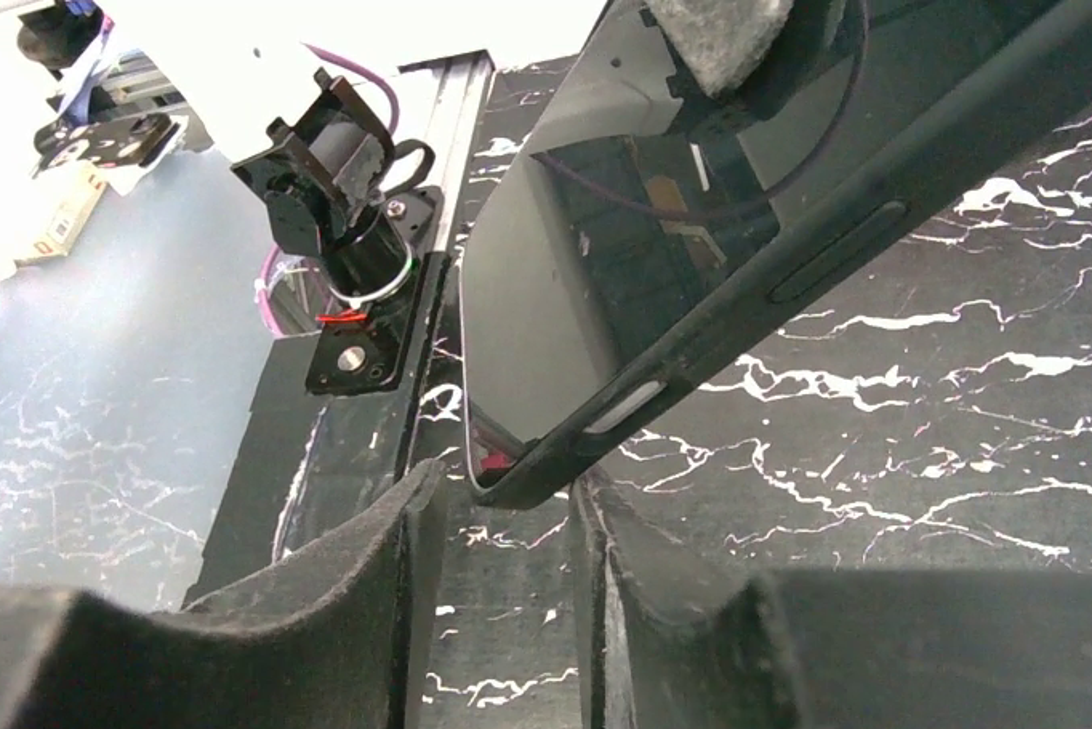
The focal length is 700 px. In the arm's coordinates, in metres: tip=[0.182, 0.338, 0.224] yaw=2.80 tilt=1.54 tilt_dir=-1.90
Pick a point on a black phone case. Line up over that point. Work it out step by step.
Black phone case: pixel (1089, 44)
Where the gripper would land: (504, 473)
Offset right in the picture ≈ 0.078 m
Offset up in the picture ≈ -0.019 m, after correcting for the viewing angle (in raw pixels, the point is above the landing spot)
Picture right, in the arm's axes = (cos(yaw), sin(yaw)) = (cos(2.80), sin(2.80)) = (-0.942, 0.335)
Picture up, in the arm's axes = (-sin(yaw), cos(yaw)) = (-0.335, -0.942)
Move = offset right × picture right + offset up × picture up = 0.078 × (-0.942, 0.335) + (-0.019) × (-0.335, -0.942) = (-0.067, 0.044) m
Goal = tip + move = (0.182, 0.338) + (-0.067, 0.044) = (0.115, 0.382) m
Length of the move = √((-0.067)² + 0.044²) = 0.080 m
Lined up before the move (within 0.02 m)? 0.080 ≥ 0.02, so no
